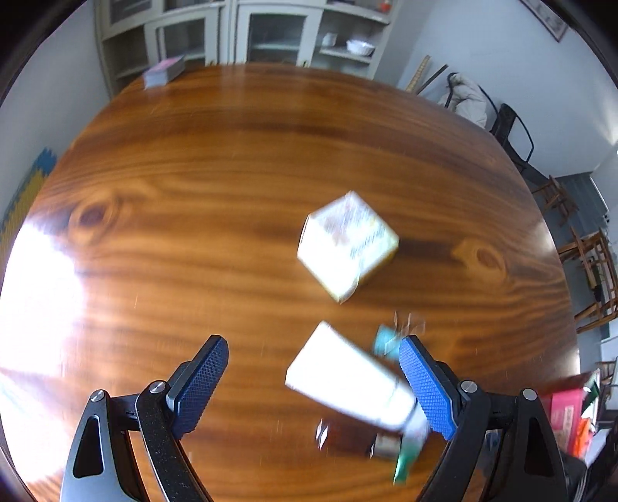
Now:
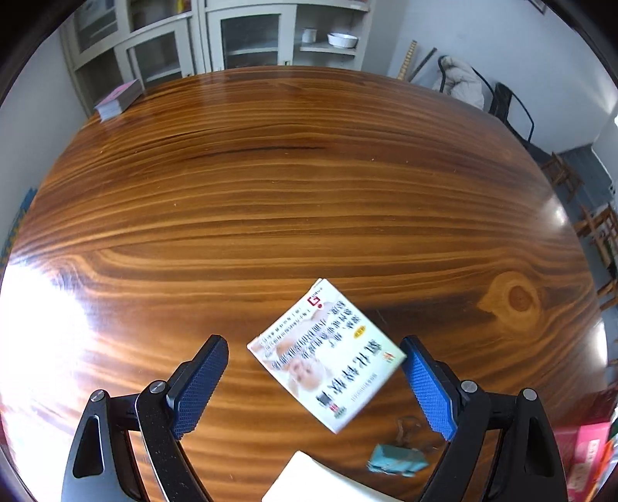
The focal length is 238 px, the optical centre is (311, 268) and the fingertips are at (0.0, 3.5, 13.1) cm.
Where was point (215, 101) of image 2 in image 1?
[250, 87]
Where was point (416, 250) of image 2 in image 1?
[407, 208]
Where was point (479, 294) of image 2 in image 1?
[452, 245]
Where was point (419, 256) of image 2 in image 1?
[408, 212]
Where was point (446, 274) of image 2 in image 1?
[427, 226]
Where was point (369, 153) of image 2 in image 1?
[376, 143]
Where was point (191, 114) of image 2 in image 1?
[226, 95]
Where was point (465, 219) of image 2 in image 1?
[447, 198]
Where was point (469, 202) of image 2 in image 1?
[451, 188]
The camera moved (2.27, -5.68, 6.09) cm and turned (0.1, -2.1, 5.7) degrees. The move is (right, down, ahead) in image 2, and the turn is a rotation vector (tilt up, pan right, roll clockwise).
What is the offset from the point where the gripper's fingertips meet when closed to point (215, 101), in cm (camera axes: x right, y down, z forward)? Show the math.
In image 1: (250, 87)
Lens distortion: too large to triangulate
Estimated depth ≈ 20.9 cm
Right of the camera ≈ -11.2 cm
Down from the camera ≈ -19.5 cm
From the fingertips = (right, down, depth) - fingertips = (-11.2, -19.5, 20.9) - (0.0, 3.5, 13.1) = (-11.2, -23.0, 7.8) cm
Between the fingers? no
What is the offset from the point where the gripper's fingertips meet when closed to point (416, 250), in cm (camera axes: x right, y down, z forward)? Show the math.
In image 1: (407, 208)
Lens distortion: too large to triangulate
Estimated depth ≈ 15.4 cm
Right of the camera ≈ 7.3 cm
Down from the camera ≈ -1.2 cm
From the fingertips = (right, down, depth) - fingertips = (7.3, -1.2, 15.4) - (0.0, 3.5, 13.1) = (7.3, -4.7, 2.3) cm
Between the fingers? no
